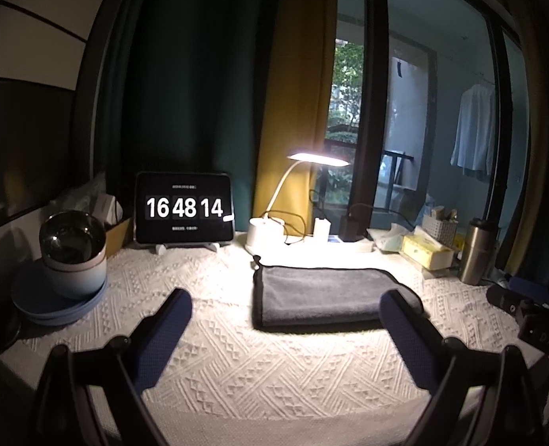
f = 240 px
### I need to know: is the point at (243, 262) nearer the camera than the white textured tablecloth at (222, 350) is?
no

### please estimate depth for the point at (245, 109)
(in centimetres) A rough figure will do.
56 centimetres

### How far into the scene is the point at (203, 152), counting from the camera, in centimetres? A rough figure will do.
60 centimetres

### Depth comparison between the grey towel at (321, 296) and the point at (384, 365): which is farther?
the grey towel at (321, 296)

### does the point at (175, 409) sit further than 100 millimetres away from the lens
yes

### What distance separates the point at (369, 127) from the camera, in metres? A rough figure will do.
0.71 metres

